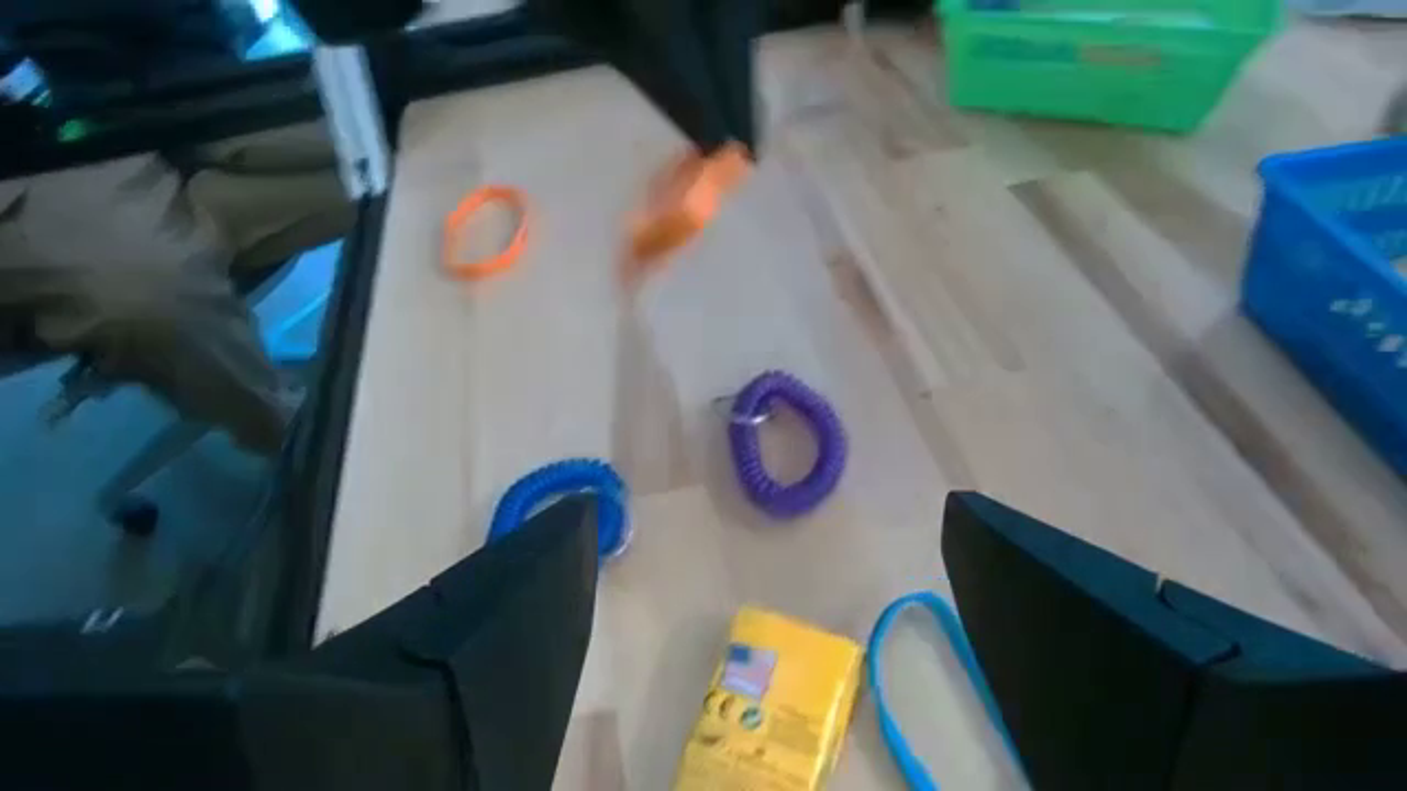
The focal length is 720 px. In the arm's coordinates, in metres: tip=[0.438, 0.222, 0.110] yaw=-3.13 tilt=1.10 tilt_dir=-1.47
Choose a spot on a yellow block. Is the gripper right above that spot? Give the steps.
Yellow block: pixel (768, 693)
Going straight down, the gripper lands at: (825, 730)
Error right in the image ≈ -0.015 m
Error up in the image ≈ 0.010 m
Image right, in the arm's axes = (cos(yaw), sin(yaw)) = (cos(-3.13), sin(-3.13)) = (-1.000, -0.012)
Image up, in the arm's axes = (-sin(yaw), cos(yaw)) = (0.012, -1.000)
Move = error right · image right + error up · image up = -0.015 · (-1.000, -0.012) + 0.010 · (0.012, -1.000) = (0.015, -0.010) m
Target = tip + move = (0.438, 0.222) + (0.015, -0.010) = (0.453, 0.212) m
Length of the move = √(0.015² + (-0.010)²) = 0.018 m
Lined up (within 0.02 m)? 0.018 < 0.02, so yes
